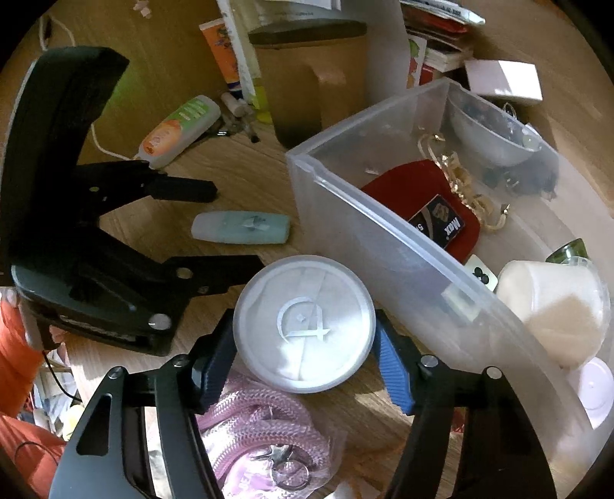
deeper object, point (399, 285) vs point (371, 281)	Point (371, 281).
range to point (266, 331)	10.0cm.
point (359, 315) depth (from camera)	9.7cm.
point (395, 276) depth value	8.9cm.
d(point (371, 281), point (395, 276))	2.8cm.
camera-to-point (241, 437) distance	8.1cm.
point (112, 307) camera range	6.6cm.
